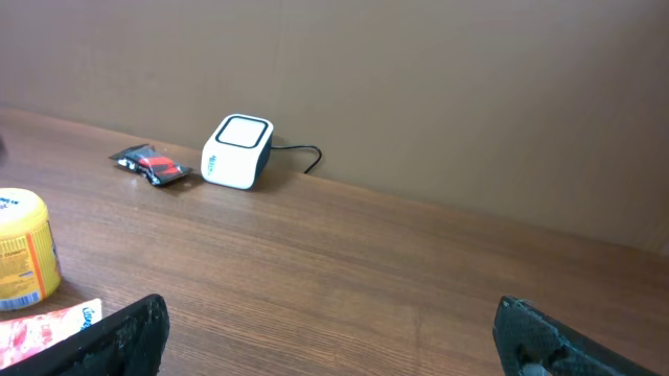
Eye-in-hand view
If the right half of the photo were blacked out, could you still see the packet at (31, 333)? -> Yes
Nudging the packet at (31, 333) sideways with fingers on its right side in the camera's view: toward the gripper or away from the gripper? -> Away from the gripper
